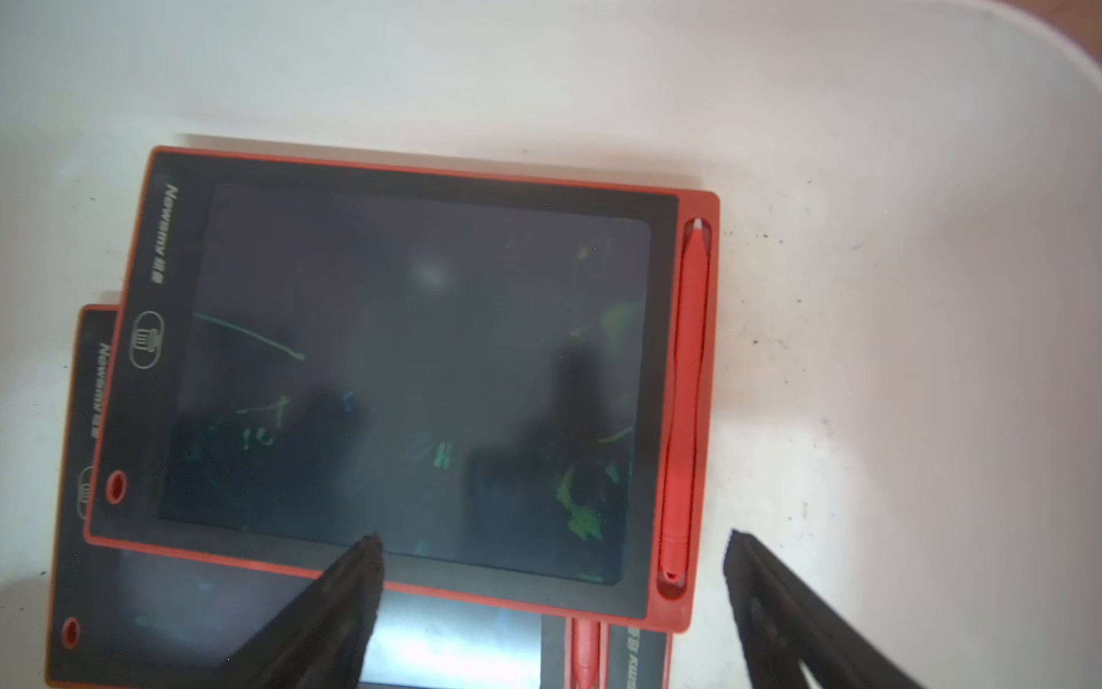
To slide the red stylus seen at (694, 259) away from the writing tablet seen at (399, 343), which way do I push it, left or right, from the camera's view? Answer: Right.
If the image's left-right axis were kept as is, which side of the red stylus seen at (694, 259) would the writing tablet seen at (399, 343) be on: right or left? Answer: Left.
